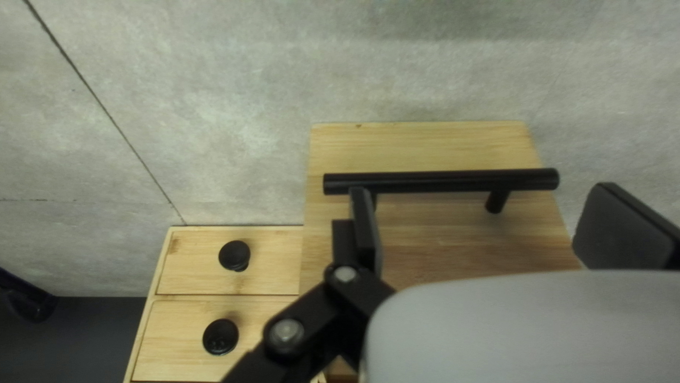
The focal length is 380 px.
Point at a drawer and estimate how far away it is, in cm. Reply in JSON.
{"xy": [194, 274], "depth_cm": 38.8}
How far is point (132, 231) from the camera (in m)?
0.442
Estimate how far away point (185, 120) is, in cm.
29.6
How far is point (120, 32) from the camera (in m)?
0.232
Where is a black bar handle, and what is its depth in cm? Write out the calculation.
Pixel: (508, 180)
Opposite edges: (323, 184), (558, 178)
Apparent span = √((558 - 323)² + (184 - 178)²) = 235 px
Actual span ≈ 13.2 cm
Distance from the camera = focal length · actual span / apparent span = 380 · 13.2 / 235 = 21.3 cm
